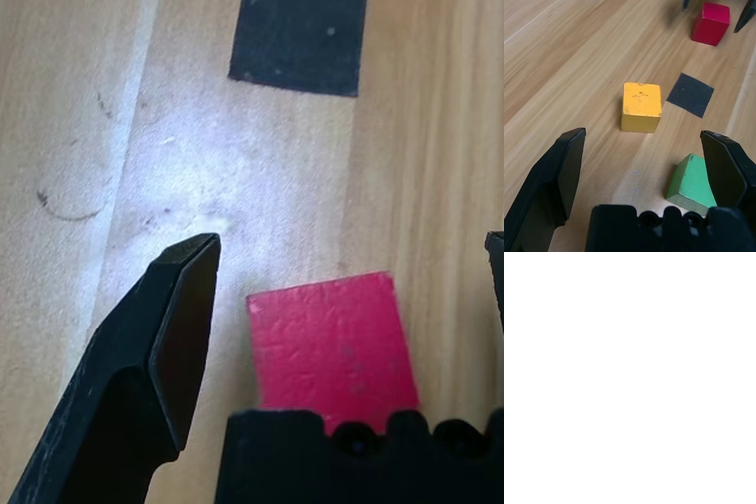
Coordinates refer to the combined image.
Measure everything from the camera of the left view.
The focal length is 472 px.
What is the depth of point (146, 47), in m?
0.174
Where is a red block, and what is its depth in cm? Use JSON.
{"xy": [333, 348], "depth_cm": 11.5}
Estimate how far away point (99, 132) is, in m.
0.166
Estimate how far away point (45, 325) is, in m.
0.149
